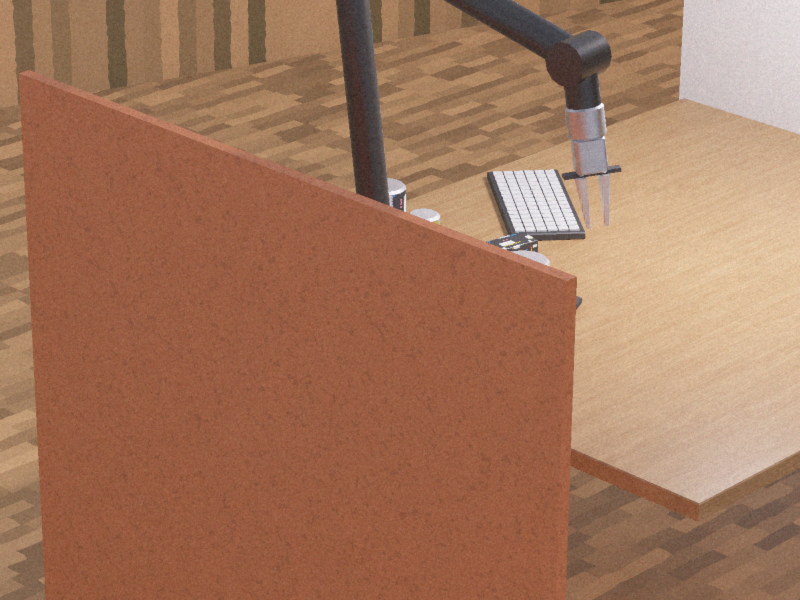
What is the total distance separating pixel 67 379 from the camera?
436.0 cm

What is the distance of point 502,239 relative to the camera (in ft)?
15.346

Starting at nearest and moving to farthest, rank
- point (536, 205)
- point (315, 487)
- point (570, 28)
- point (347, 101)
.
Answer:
point (315, 487) → point (347, 101) → point (536, 205) → point (570, 28)

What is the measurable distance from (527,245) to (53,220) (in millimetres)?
850

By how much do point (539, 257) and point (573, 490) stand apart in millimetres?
843

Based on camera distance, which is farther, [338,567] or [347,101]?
[347,101]

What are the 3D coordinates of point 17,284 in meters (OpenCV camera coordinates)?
(-0.857, -0.035, 6.210)

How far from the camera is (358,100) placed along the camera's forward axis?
4270 mm

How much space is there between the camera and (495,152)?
22.938 ft

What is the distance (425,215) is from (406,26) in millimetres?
3349

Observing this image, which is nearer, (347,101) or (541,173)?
(347,101)

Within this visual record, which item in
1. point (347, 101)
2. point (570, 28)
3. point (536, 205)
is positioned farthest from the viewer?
point (570, 28)

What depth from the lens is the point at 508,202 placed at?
16.034ft

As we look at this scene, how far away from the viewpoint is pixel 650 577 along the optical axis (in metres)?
5.020

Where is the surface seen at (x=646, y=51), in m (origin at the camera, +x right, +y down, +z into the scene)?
(0.687, -0.692, 7.723)

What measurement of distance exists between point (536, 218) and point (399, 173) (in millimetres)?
2057

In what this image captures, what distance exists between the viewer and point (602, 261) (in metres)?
4.688

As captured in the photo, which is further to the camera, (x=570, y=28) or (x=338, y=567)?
(x=570, y=28)

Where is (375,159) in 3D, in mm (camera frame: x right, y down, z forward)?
(-38, -218, 4303)

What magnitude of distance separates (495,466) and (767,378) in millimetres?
726

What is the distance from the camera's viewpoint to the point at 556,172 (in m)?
5.028

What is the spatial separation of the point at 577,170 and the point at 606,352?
16.56 inches

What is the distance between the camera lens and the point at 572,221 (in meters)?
4.806
